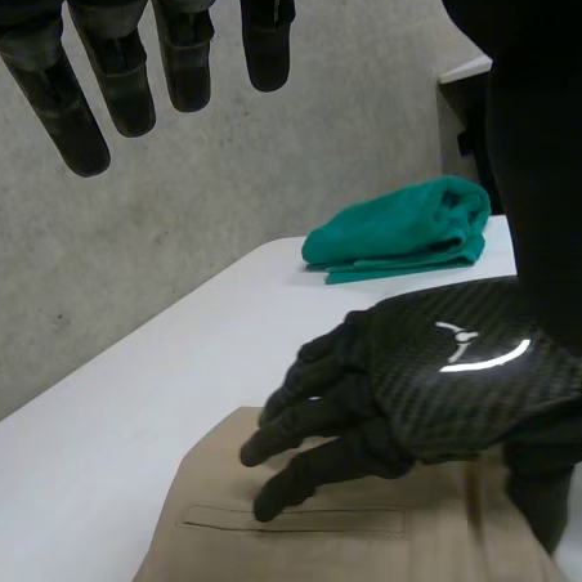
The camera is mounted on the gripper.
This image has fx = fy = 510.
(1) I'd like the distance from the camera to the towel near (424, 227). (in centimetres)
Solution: ~59.8 centimetres
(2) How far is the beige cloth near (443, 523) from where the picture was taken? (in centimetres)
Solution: ~25.6 centimetres
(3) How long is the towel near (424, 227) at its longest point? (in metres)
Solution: ~0.247 metres
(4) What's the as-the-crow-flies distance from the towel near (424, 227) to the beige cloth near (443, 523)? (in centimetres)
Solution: ~39.8 centimetres
